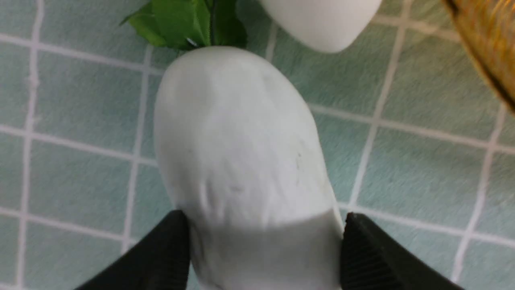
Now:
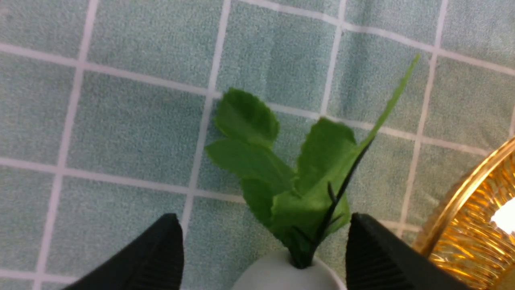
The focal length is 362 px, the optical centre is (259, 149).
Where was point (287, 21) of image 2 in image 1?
out of view
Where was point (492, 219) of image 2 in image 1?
out of view
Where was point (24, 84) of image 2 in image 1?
out of view
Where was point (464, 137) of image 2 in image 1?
out of view
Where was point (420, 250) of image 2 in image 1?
on the gripper
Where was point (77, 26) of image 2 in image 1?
out of view
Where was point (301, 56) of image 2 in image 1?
out of view
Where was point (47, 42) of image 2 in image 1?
out of view
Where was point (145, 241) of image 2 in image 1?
on the gripper
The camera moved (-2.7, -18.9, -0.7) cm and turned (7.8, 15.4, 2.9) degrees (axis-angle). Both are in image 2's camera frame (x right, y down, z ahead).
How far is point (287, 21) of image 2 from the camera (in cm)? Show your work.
Same point in image 1: out of view, so can't triangulate
Estimated depth ≈ 15.5 cm
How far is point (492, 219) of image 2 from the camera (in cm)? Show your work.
Same point in image 1: out of view, so can't triangulate
Estimated depth ≈ 17.0 cm
